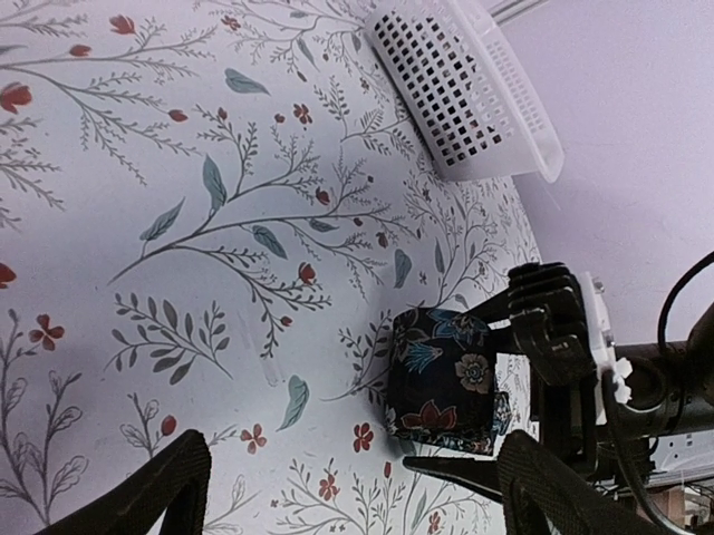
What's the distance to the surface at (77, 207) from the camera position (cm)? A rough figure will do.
12 centimeters.
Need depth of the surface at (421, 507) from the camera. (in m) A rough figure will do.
0.21 meters.
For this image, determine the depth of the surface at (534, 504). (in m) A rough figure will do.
0.08 meters.
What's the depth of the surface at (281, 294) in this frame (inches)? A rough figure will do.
7 inches.
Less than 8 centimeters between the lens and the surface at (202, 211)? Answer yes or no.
No.
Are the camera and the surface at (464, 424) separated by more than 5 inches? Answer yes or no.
Yes.
